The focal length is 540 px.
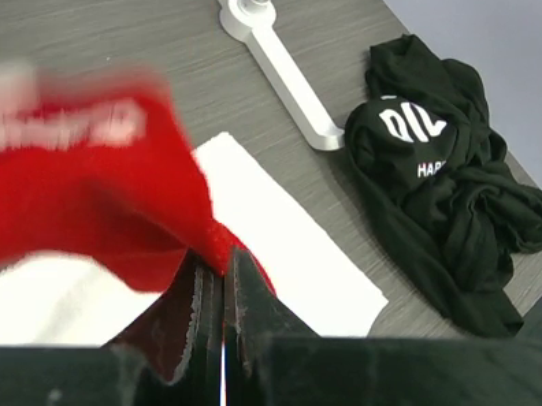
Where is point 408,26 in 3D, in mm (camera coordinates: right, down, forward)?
(198, -255, 784)

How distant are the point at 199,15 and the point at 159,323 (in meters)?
0.550

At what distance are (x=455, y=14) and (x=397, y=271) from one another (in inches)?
15.61

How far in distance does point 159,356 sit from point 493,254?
0.503 m

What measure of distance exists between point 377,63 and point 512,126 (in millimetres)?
229

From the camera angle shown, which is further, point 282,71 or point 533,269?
point 533,269

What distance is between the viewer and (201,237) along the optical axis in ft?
0.421

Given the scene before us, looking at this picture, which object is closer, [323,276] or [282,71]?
[323,276]

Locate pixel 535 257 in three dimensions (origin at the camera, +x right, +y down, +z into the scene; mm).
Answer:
(303, 63, 636)

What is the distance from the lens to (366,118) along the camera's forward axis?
522 millimetres

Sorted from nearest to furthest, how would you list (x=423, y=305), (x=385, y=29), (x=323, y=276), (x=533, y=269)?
(x=323, y=276), (x=423, y=305), (x=533, y=269), (x=385, y=29)

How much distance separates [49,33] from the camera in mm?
490

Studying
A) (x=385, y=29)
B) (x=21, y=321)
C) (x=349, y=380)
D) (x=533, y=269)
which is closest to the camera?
(x=349, y=380)

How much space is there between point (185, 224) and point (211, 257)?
1.1cm

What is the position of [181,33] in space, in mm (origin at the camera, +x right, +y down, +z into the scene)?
(-95, -180, 561)

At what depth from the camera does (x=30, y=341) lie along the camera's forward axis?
351 mm

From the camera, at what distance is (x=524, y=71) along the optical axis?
703 millimetres

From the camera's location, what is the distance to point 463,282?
51.9cm

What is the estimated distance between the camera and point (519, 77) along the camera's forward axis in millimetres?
710

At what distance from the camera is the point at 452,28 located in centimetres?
74.3

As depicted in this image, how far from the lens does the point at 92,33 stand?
0.511 meters

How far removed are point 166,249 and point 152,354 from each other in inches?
3.07
